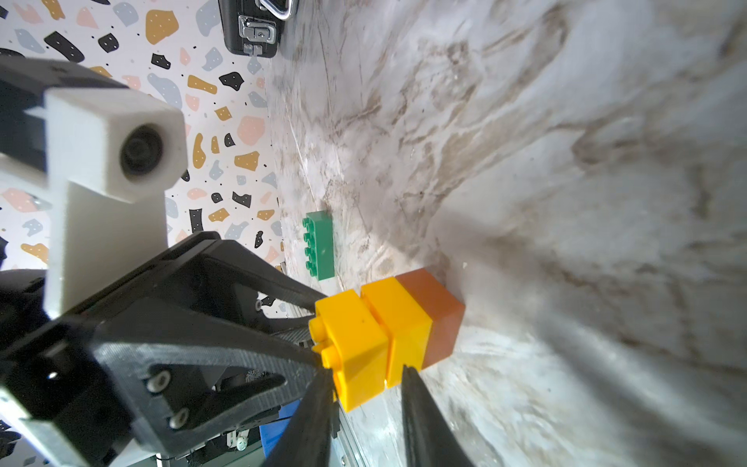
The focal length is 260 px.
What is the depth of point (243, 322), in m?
0.150
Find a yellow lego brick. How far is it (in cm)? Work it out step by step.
Pixel: (348, 336)
Endpoints: (322, 362), (382, 330)
Span in the image = √((382 - 322)² + (362 - 330)²) = 68 px
Actual span ≈ 2.5 cm
Distance from the camera = focal length × actual span / span in the image = 260 × 2.5 / 68 = 9.6 cm
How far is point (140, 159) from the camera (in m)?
0.102
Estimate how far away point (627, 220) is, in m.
0.066
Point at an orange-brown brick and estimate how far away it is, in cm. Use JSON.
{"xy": [444, 308], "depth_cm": 11.8}
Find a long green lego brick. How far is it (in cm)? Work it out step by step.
Pixel: (317, 221)
Endpoints: (316, 211), (321, 279)
Span in the image = √((321 - 316)² + (279 - 211)²) = 68 px
Actual span ≈ 6.9 cm
Distance from the camera = focal length × actual span / span in the image = 260 × 6.9 / 68 = 26.4 cm
